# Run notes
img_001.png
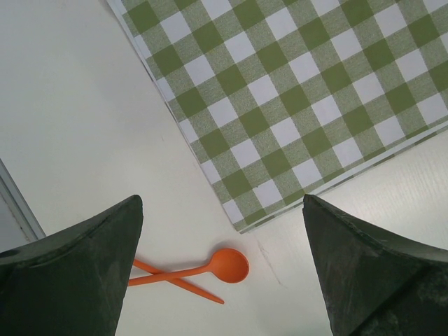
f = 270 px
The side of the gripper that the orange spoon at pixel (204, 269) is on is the left.
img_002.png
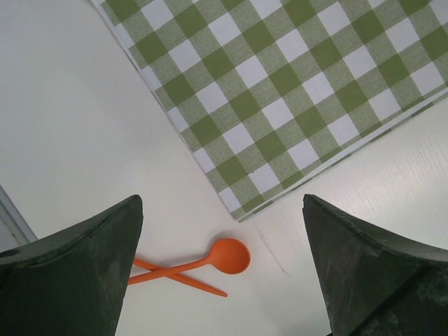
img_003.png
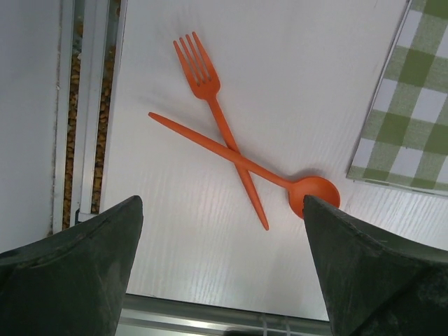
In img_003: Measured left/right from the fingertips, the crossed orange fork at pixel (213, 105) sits 7 mm to the left.
